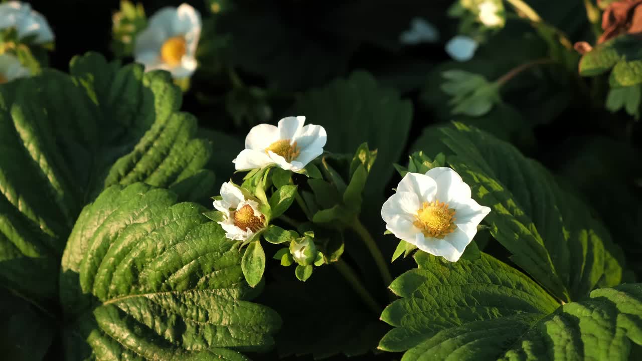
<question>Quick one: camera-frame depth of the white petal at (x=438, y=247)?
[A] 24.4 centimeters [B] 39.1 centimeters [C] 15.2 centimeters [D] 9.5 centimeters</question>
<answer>A</answer>
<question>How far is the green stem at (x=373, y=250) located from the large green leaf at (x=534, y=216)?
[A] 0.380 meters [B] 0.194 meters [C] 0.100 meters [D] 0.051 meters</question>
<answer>D</answer>
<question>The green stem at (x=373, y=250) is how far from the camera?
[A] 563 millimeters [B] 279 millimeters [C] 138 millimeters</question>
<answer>B</answer>
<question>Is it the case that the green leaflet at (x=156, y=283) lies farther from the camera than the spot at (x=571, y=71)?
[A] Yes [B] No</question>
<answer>B</answer>
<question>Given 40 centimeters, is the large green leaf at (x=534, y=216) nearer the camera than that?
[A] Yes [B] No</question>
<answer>A</answer>
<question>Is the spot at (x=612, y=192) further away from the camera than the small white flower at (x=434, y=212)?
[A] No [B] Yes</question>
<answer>B</answer>
